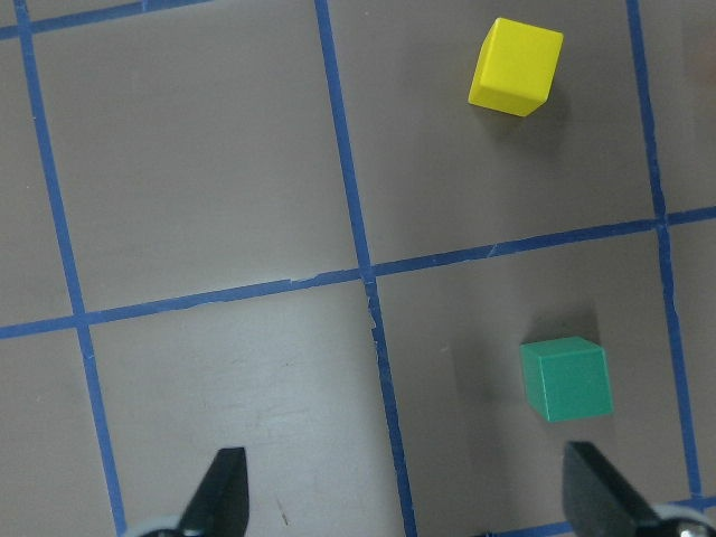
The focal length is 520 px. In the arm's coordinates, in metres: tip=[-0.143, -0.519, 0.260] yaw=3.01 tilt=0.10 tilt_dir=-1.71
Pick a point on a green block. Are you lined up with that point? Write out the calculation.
Green block: at (565, 371)
Spot straight below the gripper: (379, 338)
Gap right in the image ~ 0.132 m
Gap up in the image ~ -0.020 m
Image right, in the arm's axes = (cos(yaw), sin(yaw)) = (cos(3.01), sin(3.01)) = (-0.991, 0.131)
Image up, in the arm's axes = (-sin(yaw), cos(yaw)) = (-0.131, -0.991)
Move = gap right * image right + gap up * image up = 0.132 * (-0.991, 0.131) + (-0.020) * (-0.131, -0.991) = (-0.128, 0.037) m
Goal = tip + move = (-0.143, -0.519) + (-0.128, 0.037) = (-0.271, -0.482) m
Distance to move = sqrt((-0.128)**2 + 0.037**2) = 0.133 m
Lined up (within 0.02 m)? 0.133 >= 0.02, so no
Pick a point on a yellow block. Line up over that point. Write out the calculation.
Yellow block: at (518, 58)
Spot straight below the gripper: (379, 338)
Gap right in the image ~ 0.099 m
Gap up in the image ~ 0.202 m
Image right, in the arm's axes = (cos(yaw), sin(yaw)) = (cos(3.01), sin(3.01)) = (-0.991, 0.131)
Image up, in the arm's axes = (-sin(yaw), cos(yaw)) = (-0.131, -0.991)
Move = gap right * image right + gap up * image up = 0.099 * (-0.991, 0.131) + 0.202 * (-0.131, -0.991) = (-0.125, -0.187) m
Goal = tip + move = (-0.143, -0.519) + (-0.125, -0.187) = (-0.268, -0.706) m
Distance to move = sqrt((-0.125)**2 + (-0.187)**2) = 0.225 m
Already lined up (within 0.02 m)? 0.225 >= 0.02, so no
